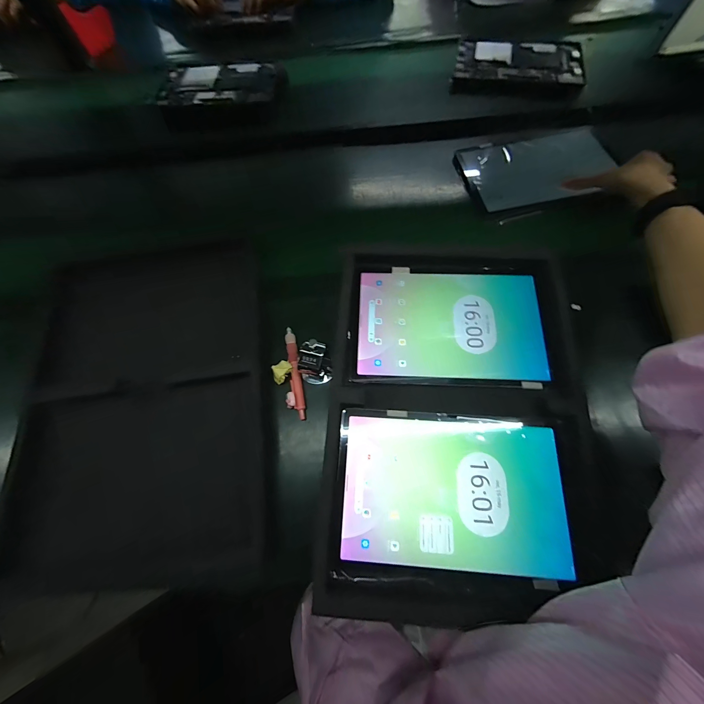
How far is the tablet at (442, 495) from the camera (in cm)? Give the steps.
Edge pixels: (342, 484), (566, 503)
Real size ~ 25.2 cm
Apparent size = sqrt((566 - 342)**2 + (503 - 484)**2) = 225 px
Focal length ~ 300 px
Distance from the camera = focal length * real size / apparent size = 300 * 25.2 / 225 = 33.6 cm
